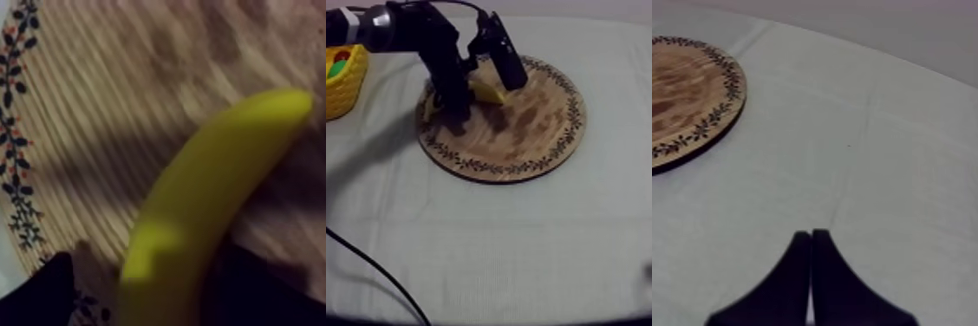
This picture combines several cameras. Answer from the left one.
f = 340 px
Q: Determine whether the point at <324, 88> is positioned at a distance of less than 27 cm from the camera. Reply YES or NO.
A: YES
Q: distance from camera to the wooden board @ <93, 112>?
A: 15.6 cm
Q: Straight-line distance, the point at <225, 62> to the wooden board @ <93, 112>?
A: 6.6 cm
